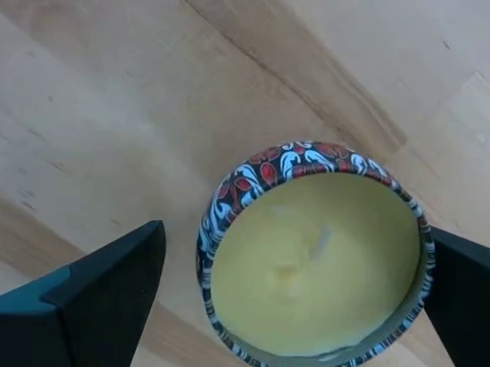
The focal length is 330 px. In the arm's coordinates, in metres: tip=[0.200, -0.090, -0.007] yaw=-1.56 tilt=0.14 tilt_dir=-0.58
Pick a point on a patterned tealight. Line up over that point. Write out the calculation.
Patterned tealight: at (313, 255)
Where the gripper would land: (290, 239)
Error right in the picture ≈ 0.004 m
Error up in the picture ≈ 0.001 m
Picture right, in the arm's axes = (cos(yaw), sin(yaw)) = (cos(-1.56), sin(-1.56)) = (0.011, -1.000)
Picture up, in the arm's axes = (-sin(yaw), cos(yaw)) = (1.000, 0.011)
Move = error right × picture right + error up × picture up = 0.004 × (0.011, -1.000) + 0.001 × (1.000, 0.011) = (0.001, -0.004) m
Target = tip + move = (0.200, -0.090) + (0.001, -0.004) = (0.201, -0.094) m
Length of the move = √(0.001² + (-0.004)²) = 0.004 m
Lined up before the move (within 0.02 m)? 0.004 < 0.02, so yes
